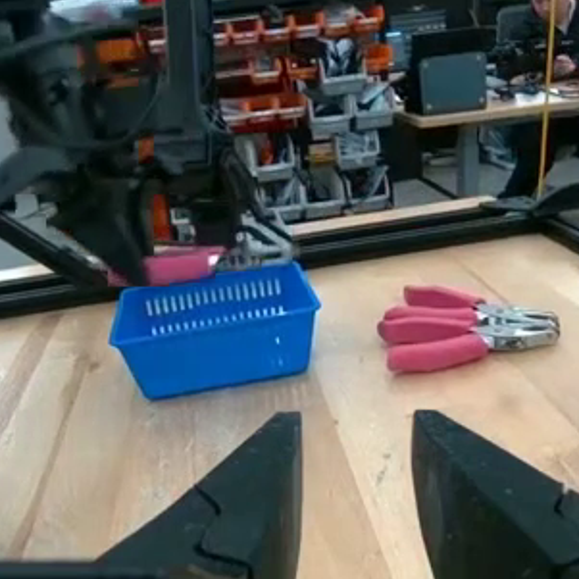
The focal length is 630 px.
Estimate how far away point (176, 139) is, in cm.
46.6
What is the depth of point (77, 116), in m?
0.42
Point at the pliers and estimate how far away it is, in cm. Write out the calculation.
Pixel: (449, 327)
Endpoints: (379, 329), (558, 329)
Size in the image = 558 − 379 = 179 px
Physical size ≈ 13.5 cm
Depth = focal length × physical size ÷ size in the image = 630 × 13.5 ÷ 179 = 47.5 cm
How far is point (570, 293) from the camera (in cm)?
54.9
